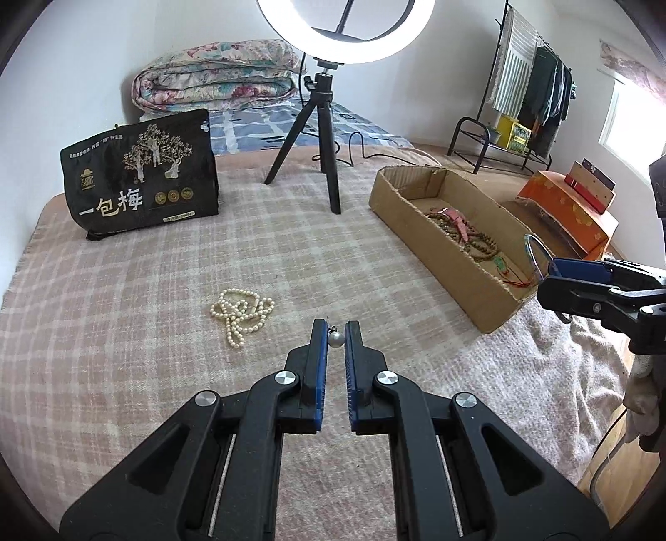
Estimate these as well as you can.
Judging by eye, the spot at pixel column 460, row 239 is 12 inches from the camera.
Judging by eye, the spot at pixel column 374, row 69 is 54 inches from the camera.
Judging by eye, the spot at pixel column 196, row 77 is 28 inches from the camera.
Judging by eye, the spot at pixel column 158, row 389 is 6 inches from the camera.
Judging by eye, the spot at pixel column 304, row 110 is 13 inches from the camera.
